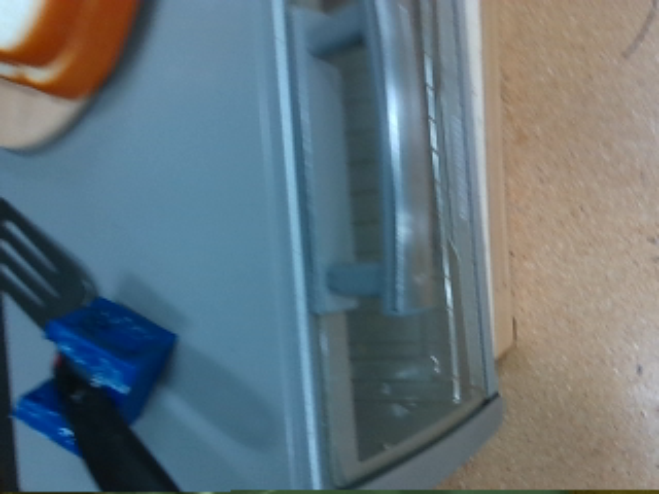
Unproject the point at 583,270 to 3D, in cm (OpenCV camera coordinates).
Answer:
(17.0, 1.7, 44.2)

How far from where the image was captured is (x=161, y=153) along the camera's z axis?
28.7cm

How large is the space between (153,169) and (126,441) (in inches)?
4.77

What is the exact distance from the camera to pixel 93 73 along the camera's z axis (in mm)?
274

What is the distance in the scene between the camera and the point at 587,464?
0.446 m

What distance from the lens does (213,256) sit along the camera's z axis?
0.907 ft

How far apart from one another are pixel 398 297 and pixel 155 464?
10.6 centimetres

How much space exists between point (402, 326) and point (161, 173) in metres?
0.160

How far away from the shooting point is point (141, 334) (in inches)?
10.89

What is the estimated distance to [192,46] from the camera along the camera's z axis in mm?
278

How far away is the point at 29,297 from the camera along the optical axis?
0.328 meters

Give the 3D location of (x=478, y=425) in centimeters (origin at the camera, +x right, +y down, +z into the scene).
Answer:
(7.9, 10.2, 35.9)

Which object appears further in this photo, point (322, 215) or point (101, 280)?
point (101, 280)

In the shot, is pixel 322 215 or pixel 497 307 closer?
pixel 322 215

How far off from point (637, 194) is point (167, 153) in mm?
311

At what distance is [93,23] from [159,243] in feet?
0.316

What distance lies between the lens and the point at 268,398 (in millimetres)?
267

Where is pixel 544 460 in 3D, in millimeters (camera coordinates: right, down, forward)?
(148, 155, 459)

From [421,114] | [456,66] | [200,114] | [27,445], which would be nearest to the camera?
[421,114]

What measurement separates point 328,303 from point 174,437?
0.099 metres

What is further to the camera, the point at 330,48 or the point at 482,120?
the point at 482,120

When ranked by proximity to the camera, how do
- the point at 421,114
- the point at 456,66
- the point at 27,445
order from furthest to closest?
1. the point at 456,66
2. the point at 27,445
3. the point at 421,114

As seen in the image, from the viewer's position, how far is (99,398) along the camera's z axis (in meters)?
0.245
